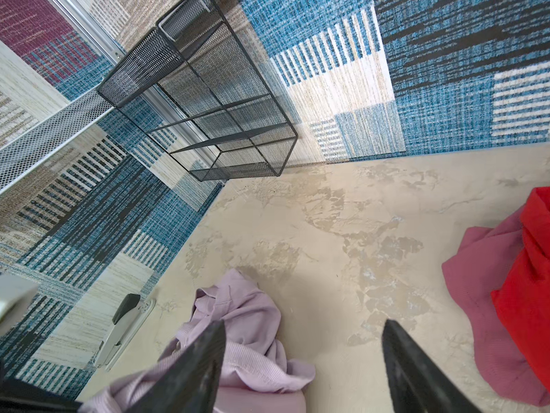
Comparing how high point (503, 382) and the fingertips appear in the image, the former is lower.
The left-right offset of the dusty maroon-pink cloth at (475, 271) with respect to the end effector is 19.0 cm to the right.
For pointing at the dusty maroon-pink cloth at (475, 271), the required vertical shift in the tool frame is down.
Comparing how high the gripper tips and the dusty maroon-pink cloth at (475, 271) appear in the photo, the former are lower.
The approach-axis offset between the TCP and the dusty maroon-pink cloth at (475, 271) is 13.1 cm.
